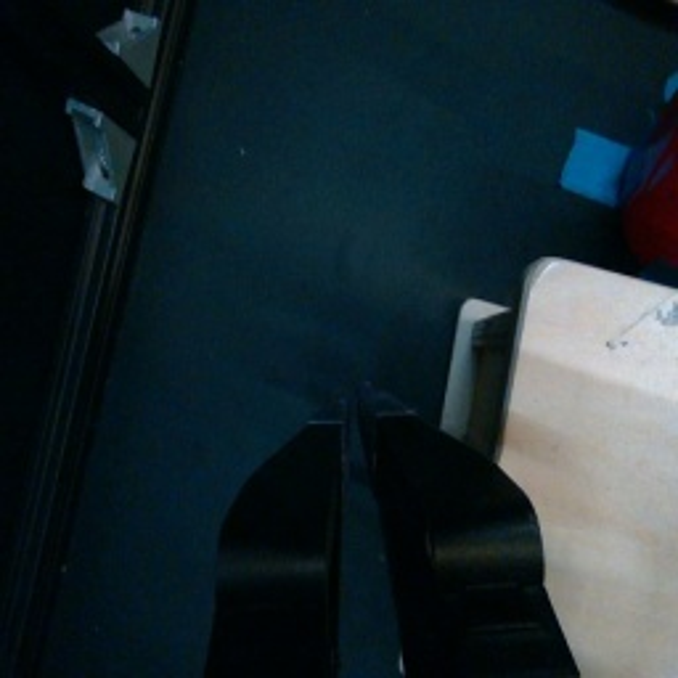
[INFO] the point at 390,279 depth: 251 millimeters
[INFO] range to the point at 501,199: 244 millimeters
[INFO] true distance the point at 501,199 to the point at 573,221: 42 millimeters
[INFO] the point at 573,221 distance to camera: 240 millimeters
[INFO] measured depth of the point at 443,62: 247 millimeters
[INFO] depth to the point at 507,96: 244 millimeters
